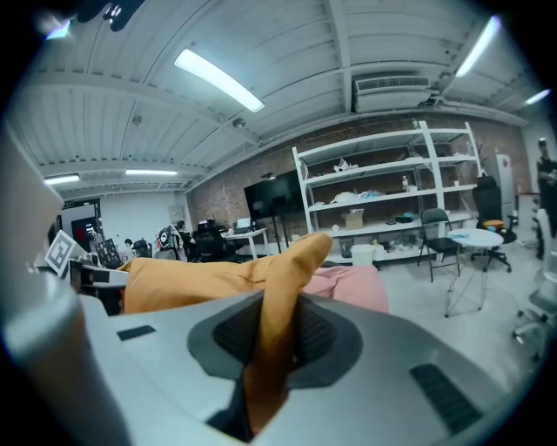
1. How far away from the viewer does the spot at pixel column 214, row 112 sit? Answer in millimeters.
1609 millimeters
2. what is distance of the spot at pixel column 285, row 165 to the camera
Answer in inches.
103.7 inches
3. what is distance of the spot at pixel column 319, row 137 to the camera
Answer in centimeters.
222.4 centimeters
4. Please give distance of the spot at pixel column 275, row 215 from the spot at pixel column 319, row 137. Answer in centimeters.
178.6 centimeters
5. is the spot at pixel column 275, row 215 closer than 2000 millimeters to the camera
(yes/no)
no
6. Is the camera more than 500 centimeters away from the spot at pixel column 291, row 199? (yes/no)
no
